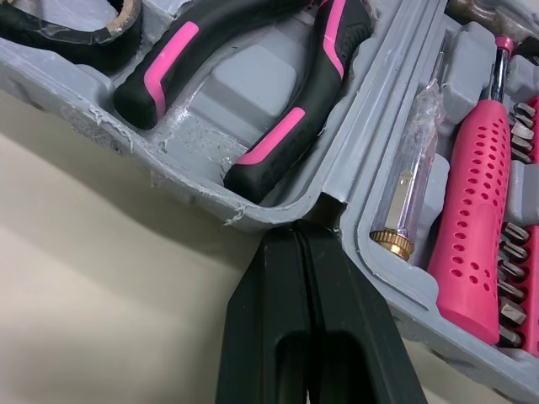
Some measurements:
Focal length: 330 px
### Measure the width of the pink perforated handle at (463, 261) from the image. (in millimeters) Number only.
20

### How far does the camera sit from the grey plastic tool case? (in millimeters) Number only.
102

### I'd like the distance from the camera to the pink perforated handle at (463, 261). (in millimeters) Number only.
98

